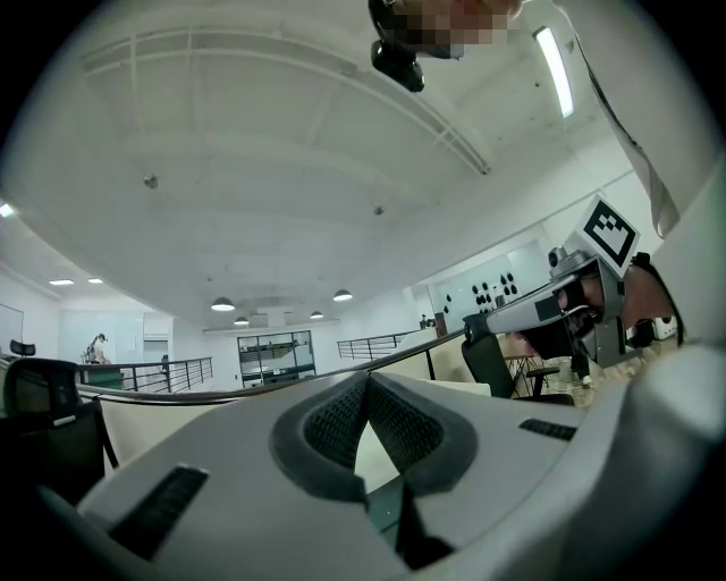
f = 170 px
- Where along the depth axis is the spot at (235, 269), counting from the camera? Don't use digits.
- three hundred ninety-five centimetres
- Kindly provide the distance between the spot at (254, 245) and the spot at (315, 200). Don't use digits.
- one hundred eighty-four centimetres
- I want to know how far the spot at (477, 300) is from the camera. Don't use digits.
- four hundred forty-seven centimetres
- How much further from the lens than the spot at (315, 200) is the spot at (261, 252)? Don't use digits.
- ninety-one centimetres
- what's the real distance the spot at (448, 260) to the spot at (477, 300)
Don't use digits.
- two hundred twenty-three centimetres
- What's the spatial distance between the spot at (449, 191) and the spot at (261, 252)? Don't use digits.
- four hundred forty-two centimetres
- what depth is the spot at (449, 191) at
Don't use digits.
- three hundred three centimetres
